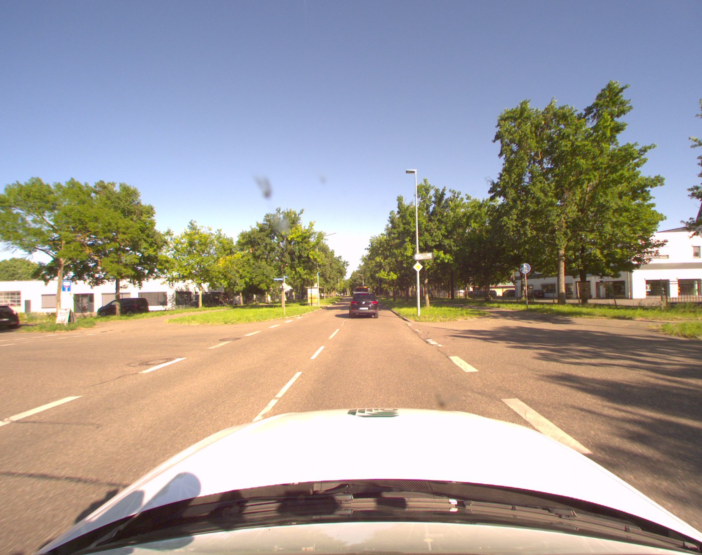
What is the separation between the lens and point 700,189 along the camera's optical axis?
1159cm

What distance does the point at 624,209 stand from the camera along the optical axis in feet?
50.5

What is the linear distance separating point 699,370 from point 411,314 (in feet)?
45.3

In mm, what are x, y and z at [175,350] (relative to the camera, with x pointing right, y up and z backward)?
(-5284, -2201, -9580)

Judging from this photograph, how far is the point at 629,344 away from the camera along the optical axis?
25.7ft

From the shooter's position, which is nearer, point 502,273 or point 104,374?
point 104,374

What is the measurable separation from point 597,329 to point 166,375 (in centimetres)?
1395

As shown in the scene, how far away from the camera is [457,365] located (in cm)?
622

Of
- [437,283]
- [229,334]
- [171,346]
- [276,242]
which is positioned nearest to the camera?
[171,346]

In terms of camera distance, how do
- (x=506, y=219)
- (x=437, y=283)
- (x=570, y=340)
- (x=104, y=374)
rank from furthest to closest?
(x=437, y=283)
(x=506, y=219)
(x=570, y=340)
(x=104, y=374)

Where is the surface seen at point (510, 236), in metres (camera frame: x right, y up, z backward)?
(9.71, 2.47, -18.20)

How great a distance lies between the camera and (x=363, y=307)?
18165 millimetres

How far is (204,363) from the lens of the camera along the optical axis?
7512 millimetres

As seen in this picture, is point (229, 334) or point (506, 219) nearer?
point (229, 334)

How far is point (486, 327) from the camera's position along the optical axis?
1281 centimetres

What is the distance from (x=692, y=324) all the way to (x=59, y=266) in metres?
33.1

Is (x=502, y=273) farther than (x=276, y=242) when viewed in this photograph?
Yes

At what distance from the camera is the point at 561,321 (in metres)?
13.4

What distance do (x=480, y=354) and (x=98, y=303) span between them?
2094 inches

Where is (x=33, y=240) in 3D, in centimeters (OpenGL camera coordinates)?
(-1680, 193, -1750)

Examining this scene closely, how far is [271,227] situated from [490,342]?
953 inches

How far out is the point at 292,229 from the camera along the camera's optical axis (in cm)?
2819

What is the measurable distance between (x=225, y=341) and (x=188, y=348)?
1523 millimetres
